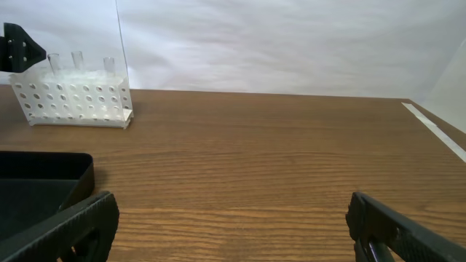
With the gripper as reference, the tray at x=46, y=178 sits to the left.
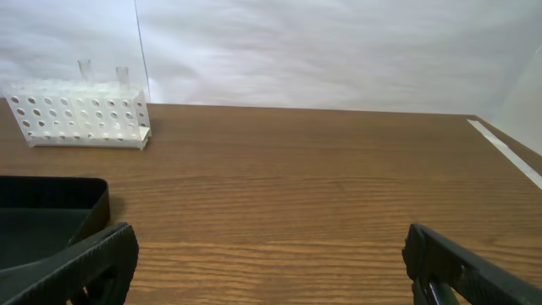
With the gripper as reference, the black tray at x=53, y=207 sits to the left.
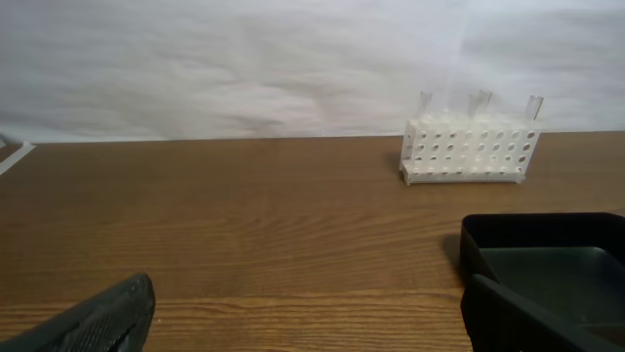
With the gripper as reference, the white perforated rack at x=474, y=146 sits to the right.
